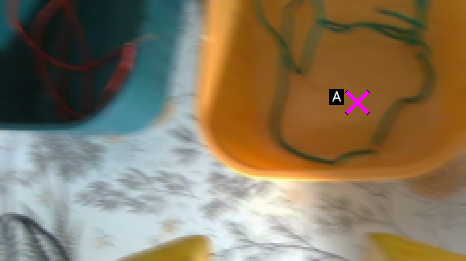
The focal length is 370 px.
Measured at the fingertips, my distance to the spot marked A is 18 cm.
